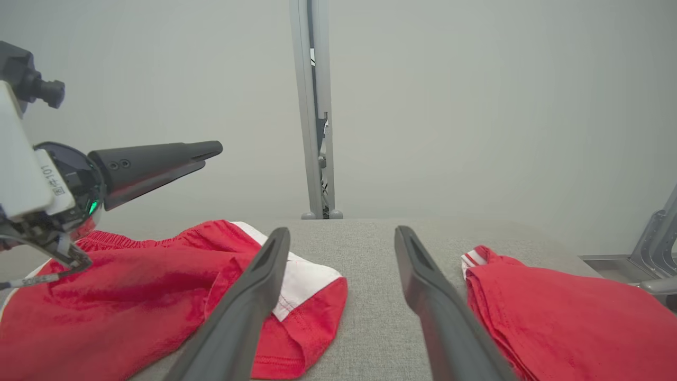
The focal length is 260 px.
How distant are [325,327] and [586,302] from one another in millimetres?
215

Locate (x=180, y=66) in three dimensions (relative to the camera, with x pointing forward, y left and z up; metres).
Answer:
(0.567, 0.352, 0.320)

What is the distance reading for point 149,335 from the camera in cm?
21.3

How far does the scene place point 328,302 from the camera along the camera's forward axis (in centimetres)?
22.2

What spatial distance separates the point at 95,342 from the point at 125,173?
147 mm

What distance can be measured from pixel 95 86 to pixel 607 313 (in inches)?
37.16

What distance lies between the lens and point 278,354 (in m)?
0.20

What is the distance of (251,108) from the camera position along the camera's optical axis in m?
0.60

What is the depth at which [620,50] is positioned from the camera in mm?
526

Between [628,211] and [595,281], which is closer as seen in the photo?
[595,281]

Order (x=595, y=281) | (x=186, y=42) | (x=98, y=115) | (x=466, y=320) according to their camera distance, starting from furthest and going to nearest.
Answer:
1. (x=98, y=115)
2. (x=186, y=42)
3. (x=595, y=281)
4. (x=466, y=320)

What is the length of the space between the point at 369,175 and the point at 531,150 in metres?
0.40

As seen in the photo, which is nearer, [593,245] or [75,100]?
[75,100]

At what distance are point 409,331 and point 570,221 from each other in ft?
2.52

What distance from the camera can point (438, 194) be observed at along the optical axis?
0.69m

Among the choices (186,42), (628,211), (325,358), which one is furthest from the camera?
(628,211)

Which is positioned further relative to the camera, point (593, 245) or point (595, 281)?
point (593, 245)

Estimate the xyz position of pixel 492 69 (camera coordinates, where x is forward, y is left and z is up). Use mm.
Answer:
(560, -335, 309)

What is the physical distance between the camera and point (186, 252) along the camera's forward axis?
25.3 cm

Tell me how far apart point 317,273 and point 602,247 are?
3.123 feet

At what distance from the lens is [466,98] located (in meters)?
0.59

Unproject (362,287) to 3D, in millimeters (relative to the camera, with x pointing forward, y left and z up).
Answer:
(267, -24, -78)

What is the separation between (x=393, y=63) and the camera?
565 millimetres
